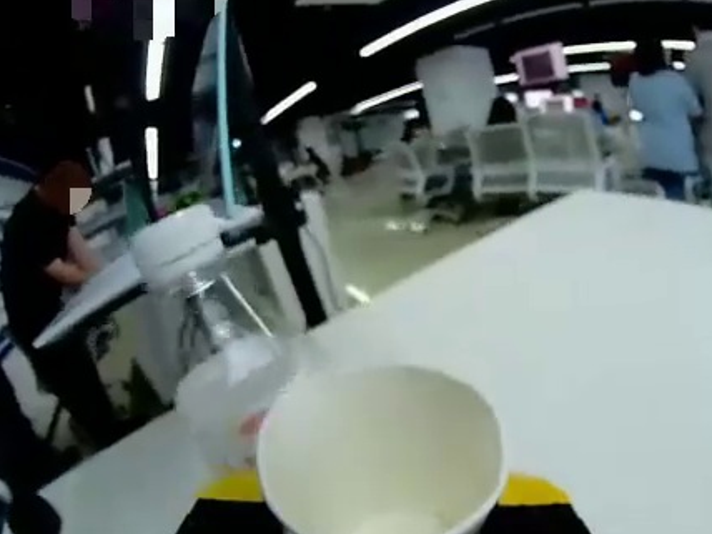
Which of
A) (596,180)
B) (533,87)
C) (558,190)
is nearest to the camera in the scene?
(596,180)

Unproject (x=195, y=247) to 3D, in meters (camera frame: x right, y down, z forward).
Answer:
(-0.052, -0.008, 0.107)

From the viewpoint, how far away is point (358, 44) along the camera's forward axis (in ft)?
14.004

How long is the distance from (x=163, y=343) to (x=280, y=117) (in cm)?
424.7

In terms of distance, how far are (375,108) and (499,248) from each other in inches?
192.84

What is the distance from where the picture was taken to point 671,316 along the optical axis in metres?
0.227

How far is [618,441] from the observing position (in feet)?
0.489

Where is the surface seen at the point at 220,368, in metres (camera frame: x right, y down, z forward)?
(-0.045, 0.032, 0.107)

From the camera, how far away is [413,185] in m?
3.596

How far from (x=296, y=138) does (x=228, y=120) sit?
504.3 centimetres

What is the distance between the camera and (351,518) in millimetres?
110

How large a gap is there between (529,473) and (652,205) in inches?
25.41

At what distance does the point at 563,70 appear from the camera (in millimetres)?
2251

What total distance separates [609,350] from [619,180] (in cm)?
223.2

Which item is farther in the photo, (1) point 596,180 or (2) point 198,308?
(1) point 596,180

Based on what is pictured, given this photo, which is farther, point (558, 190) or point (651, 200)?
point (558, 190)

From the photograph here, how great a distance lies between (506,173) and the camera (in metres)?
2.244

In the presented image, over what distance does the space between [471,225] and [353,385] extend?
10.534ft

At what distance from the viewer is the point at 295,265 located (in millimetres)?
531

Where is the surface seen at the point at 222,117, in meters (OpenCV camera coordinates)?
(-0.123, -0.141, 0.290)

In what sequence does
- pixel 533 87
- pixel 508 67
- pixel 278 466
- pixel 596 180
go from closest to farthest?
pixel 278 466 < pixel 596 180 < pixel 533 87 < pixel 508 67

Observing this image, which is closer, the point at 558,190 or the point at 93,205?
the point at 558,190

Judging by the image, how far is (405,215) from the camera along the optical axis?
3935mm
